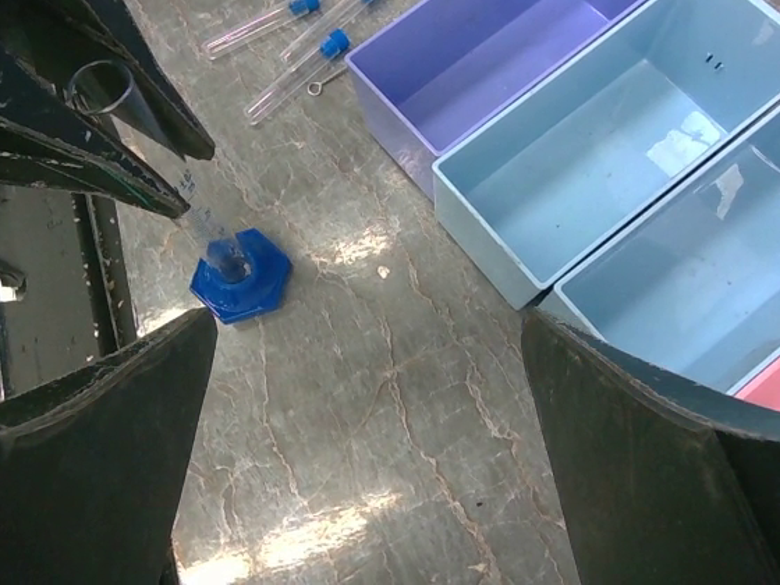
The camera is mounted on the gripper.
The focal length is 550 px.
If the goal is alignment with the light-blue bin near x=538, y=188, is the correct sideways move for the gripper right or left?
Right.
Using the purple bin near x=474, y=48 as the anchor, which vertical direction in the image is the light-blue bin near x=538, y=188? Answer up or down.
Down.
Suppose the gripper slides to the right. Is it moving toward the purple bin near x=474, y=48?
Yes.
